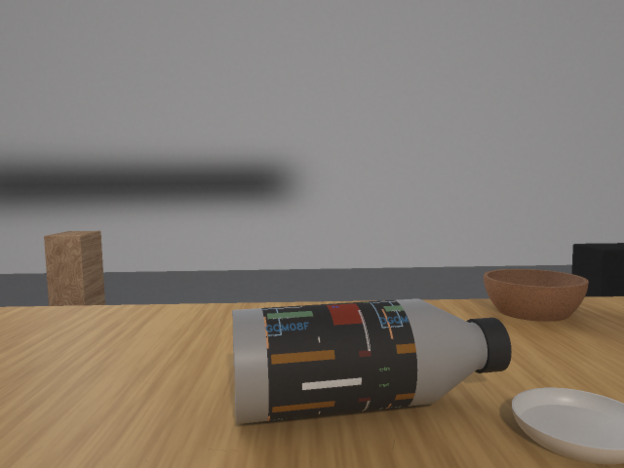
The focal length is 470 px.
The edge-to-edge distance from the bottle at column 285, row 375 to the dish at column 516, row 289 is 138 millimetres.
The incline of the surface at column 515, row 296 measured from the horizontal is 74°.
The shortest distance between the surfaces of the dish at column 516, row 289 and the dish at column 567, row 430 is 154 millimetres.
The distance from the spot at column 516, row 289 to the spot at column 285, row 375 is 262 millimetres.
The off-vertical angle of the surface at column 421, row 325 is 47°.
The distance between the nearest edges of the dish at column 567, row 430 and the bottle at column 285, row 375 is 14 millimetres.
